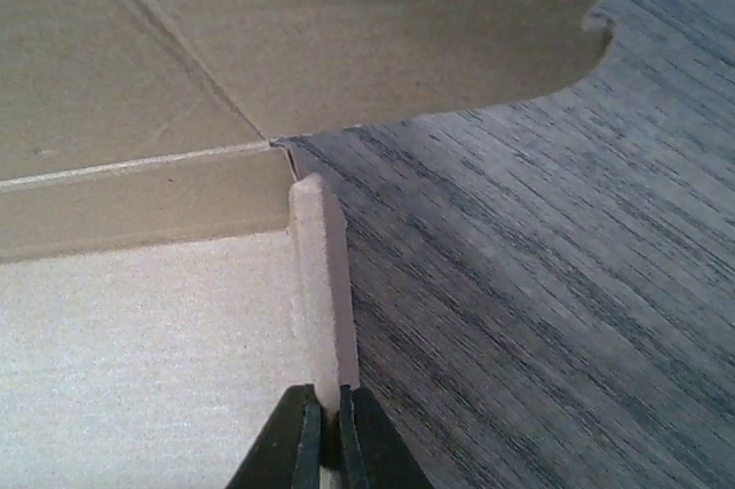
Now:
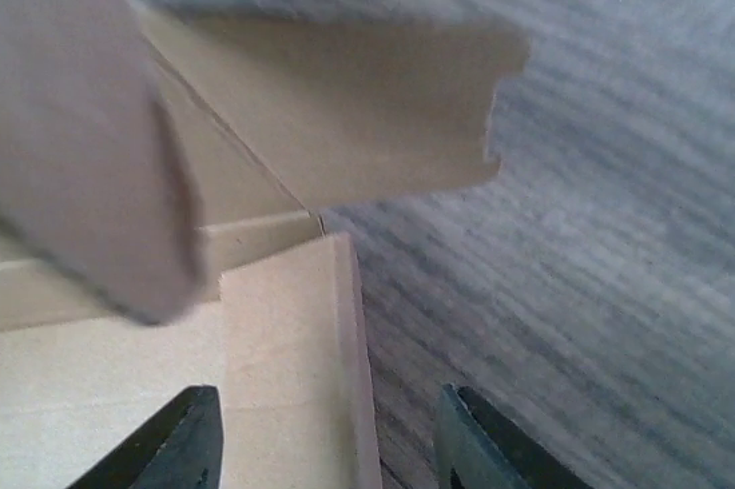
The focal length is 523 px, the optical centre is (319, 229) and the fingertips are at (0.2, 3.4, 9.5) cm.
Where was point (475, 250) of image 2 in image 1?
[526, 180]
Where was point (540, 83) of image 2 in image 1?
out of view
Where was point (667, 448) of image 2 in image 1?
out of view
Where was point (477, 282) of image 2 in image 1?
[528, 224]
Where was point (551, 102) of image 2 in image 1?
out of view
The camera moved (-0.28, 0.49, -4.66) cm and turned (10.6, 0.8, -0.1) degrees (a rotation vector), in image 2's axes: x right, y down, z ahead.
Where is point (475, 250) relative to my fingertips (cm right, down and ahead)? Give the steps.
Same point in image 1: (526, 180)
Lens distortion: small
Without the rotation = (526, 180) rotated by (-10.6, -0.8, 0.1) degrees = (518, 277)
Disparity in x = 518 - 475 = 43 px
Pixels from centre = 518 - 319 = 199 px
Depth = (focal length · move right - pixels from centre · move ahead) / disparity = (523 · (-0.28) - 199 · (-4.66)) / 43 = (-146.44 - (-927.34)) / 43 = 780.9 / 43 = 18.2 cm
Right of the camera = (x - centre x) · depth / focal length = (475 - 319) · 18.2 / 523 = 5.4 cm
Down from the camera = (y - centre y) · depth / focal length = (250 - 229) · 18.2 / 523 = 0.7 cm
Offset = (right, down, depth) - fingertips = (5.4, 0.7, 18.2) - (0.2, 3.4, 9.5) = (5.2, -2.7, 8.7) cm
Would closing now pinch that exact spot? no
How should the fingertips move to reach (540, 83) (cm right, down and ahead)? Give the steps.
Same point in image 1: out of view, so can't triangulate
Depth ≈ 19.2 cm
Right of the camera = (x - centre x) · depth / focal length = (540 - 319) · 19.2 / 523 = 8.1 cm
Down from the camera = (y - centre y) · depth / focal length = (83 - 229) · 19.2 / 523 = -5.4 cm
Offset = (right, down, depth) - fingertips = (8.1, -5.4, 19.2) - (0.2, 3.4, 9.5) = (7.9, -8.8, 9.7) cm
Would closing now pinch that exact spot? no
